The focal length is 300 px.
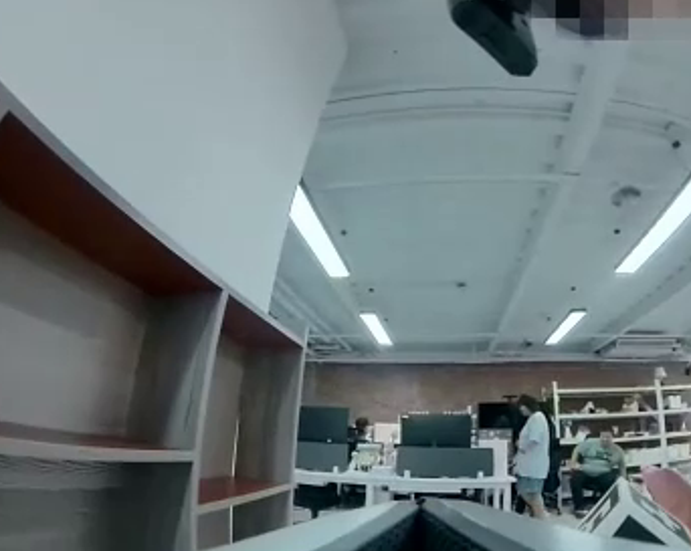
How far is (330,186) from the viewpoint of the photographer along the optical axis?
85.64 inches

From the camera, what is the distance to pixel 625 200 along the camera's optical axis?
4.871 feet

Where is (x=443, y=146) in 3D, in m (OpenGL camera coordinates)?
(0.610, 0.885, -1.974)

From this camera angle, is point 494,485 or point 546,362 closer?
point 494,485

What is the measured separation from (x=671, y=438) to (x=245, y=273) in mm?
5943

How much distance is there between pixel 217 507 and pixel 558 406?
16.526 feet

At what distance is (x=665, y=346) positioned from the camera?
3.135 m

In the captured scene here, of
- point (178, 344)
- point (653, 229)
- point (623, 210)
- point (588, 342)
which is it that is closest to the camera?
point (178, 344)

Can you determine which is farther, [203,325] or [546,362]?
[546,362]

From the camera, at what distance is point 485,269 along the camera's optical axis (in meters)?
3.080

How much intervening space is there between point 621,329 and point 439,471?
3.672 meters

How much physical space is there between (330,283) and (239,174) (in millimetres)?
3102

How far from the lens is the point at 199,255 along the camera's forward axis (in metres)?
0.571

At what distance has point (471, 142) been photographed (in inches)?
74.60

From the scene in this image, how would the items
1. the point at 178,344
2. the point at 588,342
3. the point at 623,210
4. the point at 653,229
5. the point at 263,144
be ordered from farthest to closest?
1. the point at 588,342
2. the point at 623,210
3. the point at 653,229
4. the point at 263,144
5. the point at 178,344

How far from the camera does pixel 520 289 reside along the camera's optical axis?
9.660ft

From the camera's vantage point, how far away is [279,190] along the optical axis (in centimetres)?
88.2

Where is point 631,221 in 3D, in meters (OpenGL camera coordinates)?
(2.413, 0.650, -2.001)

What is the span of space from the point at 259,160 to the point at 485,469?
2.417 m

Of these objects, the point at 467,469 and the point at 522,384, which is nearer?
the point at 467,469

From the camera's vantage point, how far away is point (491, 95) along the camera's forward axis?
1.593 m

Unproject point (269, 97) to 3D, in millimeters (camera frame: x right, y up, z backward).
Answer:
(-214, 481, -824)

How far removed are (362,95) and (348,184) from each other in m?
0.573
